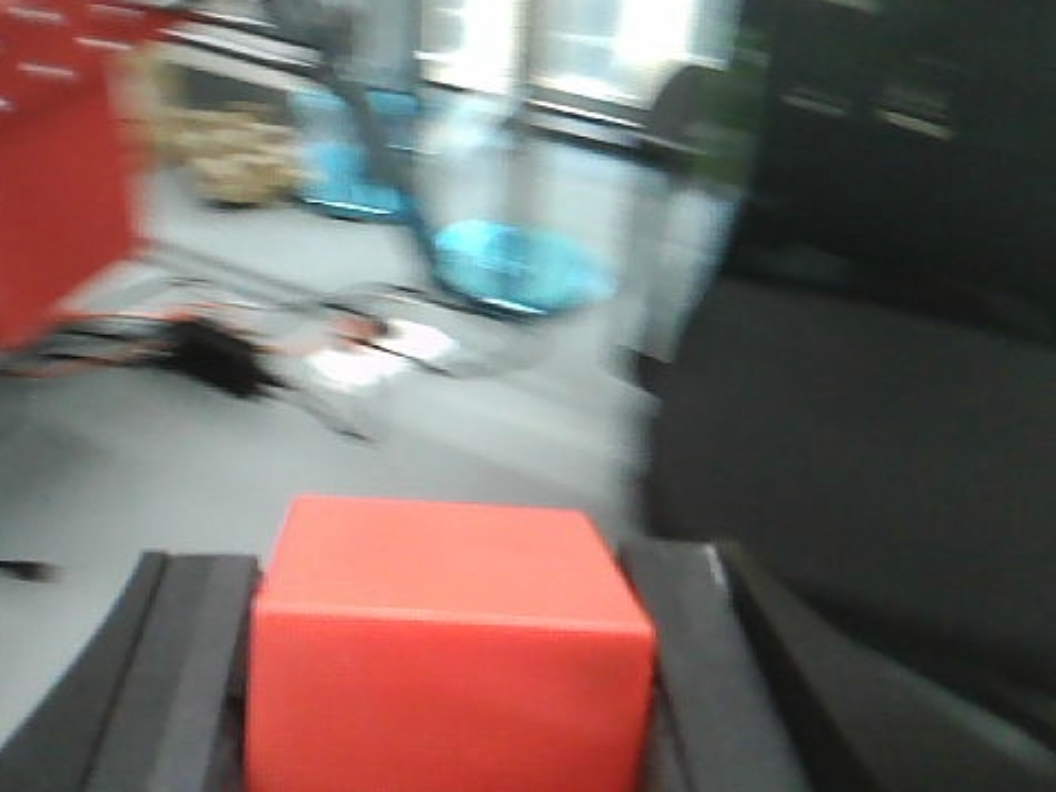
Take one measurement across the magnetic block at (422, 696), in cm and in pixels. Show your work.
Physical size ~ 3.2 cm
Endpoints: (249, 691), (647, 703)
Size in pixels = sqrt((647 - 249)**2 + (703 - 691)**2) = 398 px
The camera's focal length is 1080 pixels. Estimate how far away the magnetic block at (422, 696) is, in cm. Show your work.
Depth = focal length * physical size / size in pixels = 1080 * 3.2 / 398 = 8.7 cm
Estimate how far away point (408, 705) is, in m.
0.088
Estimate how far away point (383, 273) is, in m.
2.008
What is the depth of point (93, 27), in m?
1.095
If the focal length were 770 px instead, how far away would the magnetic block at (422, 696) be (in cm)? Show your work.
Depth = focal length * physical size / size in pixels = 770 * 3.2 / 398 = 6.2 cm
